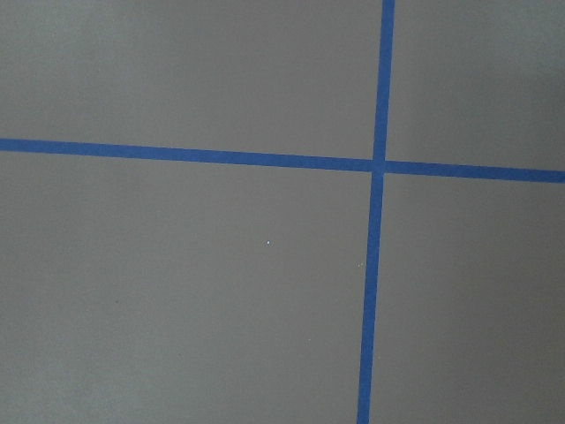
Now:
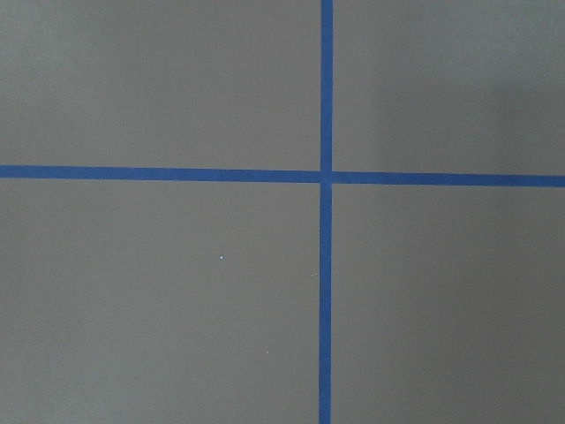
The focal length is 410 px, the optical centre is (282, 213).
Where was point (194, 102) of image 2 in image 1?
[249, 86]
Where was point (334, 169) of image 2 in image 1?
[386, 158]
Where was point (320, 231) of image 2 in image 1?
[370, 221]
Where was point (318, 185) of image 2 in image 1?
[369, 174]
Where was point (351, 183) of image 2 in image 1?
[404, 173]
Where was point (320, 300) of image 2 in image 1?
[366, 291]
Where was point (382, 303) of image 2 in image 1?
[429, 297]
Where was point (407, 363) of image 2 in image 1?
[450, 359]
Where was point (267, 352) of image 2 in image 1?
[310, 338]
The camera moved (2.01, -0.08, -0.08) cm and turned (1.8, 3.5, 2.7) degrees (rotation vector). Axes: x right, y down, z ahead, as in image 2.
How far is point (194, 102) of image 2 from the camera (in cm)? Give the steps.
Match in image 1: (249, 86)
Lens distortion: small
Without the rotation = (249, 86) rotated by (-1.8, -3.5, -2.7) degrees = (218, 101)
Disparity in x = 218 - 194 = 24 px
Pixels from centre = 218 - 282 = -64 px
Depth = (focal length * move right - pixels from centre * move ahead) / disparity = (410 * 2.01 - (-64) * (-0.08)) / 24 = (824.1 - 5.12) / 24 = 818.98 / 24 = 34.1 cm
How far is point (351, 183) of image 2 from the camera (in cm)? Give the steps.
Match in image 1: (404, 173)
Lens distortion: small
Without the rotation = (404, 173) rotated by (-1.8, -3.5, -2.7) degrees = (375, 181)
Disparity in x = 375 - 351 = 24 px
Pixels from centre = 375 - 282 = 93 px
Depth = (focal length * move right - pixels from centre * move ahead) / disparity = (410 * 2.01 - 93 * (-0.08)) / 24 = (824.1 - (-7.44)) / 24 = 831.54 / 24 = 34.6 cm
